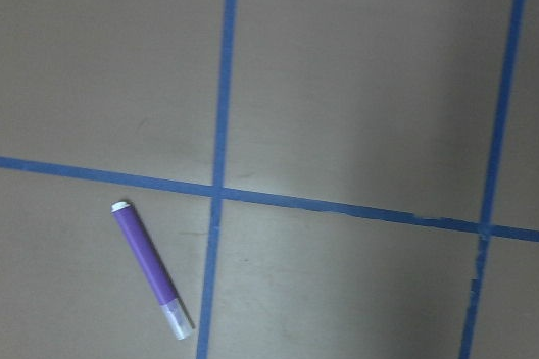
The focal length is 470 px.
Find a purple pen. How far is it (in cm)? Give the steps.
Pixel: (126, 216)
Endpoints: (119, 202), (187, 336)
Apparent span = √((187 − 119)² + (336 − 202)²) = 150 px
Physical span ≈ 13.5 cm
Distance from the camera = focal length × physical span ÷ apparent span = 470 × 13.5 ÷ 150 = 42.3 cm
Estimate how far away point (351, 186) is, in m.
0.421
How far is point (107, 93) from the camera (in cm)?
41.1
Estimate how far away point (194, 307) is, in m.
0.437
